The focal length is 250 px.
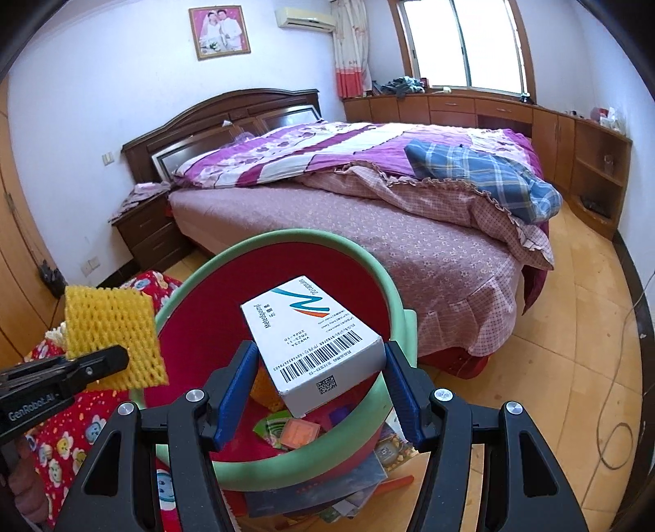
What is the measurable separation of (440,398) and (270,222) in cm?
69.5

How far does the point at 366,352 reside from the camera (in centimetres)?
10.1

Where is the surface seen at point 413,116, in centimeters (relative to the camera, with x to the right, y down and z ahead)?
(99.7, -179.1, 222.4)

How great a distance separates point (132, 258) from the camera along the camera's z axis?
5.276ft

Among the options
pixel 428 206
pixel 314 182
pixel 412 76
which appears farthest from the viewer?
pixel 412 76

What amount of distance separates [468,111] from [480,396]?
253.3 cm

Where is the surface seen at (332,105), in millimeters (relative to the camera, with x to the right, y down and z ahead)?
(127, -2152, 2585)

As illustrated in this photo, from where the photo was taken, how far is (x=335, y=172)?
0.682 m

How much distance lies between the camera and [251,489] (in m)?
0.097

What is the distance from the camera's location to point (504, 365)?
0.639 meters

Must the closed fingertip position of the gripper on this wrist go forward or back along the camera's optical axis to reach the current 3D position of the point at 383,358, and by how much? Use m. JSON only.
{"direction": "back", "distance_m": 0.024}

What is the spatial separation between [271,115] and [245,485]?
8.629ft

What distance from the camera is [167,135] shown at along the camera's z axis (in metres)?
1.474

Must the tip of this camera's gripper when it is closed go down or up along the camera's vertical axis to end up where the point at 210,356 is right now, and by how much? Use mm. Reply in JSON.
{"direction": "down", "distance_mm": 58}

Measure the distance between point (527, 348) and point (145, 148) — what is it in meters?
2.538

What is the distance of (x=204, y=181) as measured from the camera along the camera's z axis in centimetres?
128.0

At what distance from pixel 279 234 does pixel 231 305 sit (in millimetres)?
105

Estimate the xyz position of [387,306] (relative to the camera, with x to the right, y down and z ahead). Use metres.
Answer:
(0.048, 0.020, 0.184)

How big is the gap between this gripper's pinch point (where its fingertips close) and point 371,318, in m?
0.106

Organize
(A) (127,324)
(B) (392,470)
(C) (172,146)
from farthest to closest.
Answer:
(C) (172,146) → (B) (392,470) → (A) (127,324)

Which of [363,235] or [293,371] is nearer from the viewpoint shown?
[293,371]

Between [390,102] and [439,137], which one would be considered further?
[390,102]

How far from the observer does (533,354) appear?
62.8 centimetres

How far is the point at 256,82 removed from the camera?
182.3 centimetres

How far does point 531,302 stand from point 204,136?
2.270 meters

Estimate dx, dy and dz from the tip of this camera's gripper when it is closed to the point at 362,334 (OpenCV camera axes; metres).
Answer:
(0.016, -0.013, -0.022)
